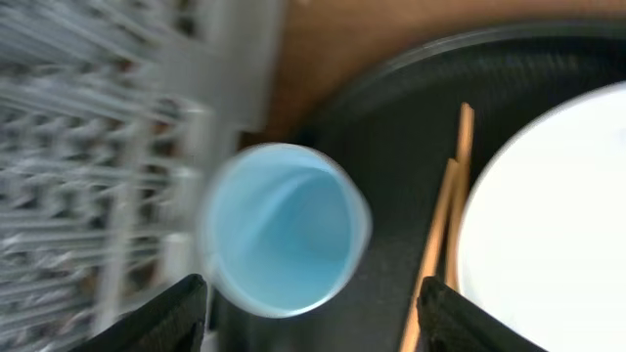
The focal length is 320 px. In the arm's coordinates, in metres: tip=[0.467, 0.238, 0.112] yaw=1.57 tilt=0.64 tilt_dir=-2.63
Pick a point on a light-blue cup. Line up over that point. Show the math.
Light-blue cup: at (285, 230)
Where the gripper would land: (374, 250)
Gap right in the image ≈ -0.043 m
Gap up in the image ≈ 0.014 m
Image right, in the arm's axes = (cos(yaw), sin(yaw)) = (cos(1.57), sin(1.57)) = (0.001, 1.000)
Image up, in the arm's axes = (-sin(yaw), cos(yaw)) = (-1.000, 0.001)
Move = gap right × image right + gap up × image up = -0.043 × (0.001, 1.000) + 0.014 × (-1.000, 0.001) = (-0.014, -0.043) m
New position = tip + move = (0.467, 0.238) + (-0.014, -0.043) = (0.453, 0.195) m
Length of the move = √((-0.014)² + (-0.043)²) = 0.045 m
Lined up before moving (within 0.02 m)? 0.045 ≥ 0.02, so no
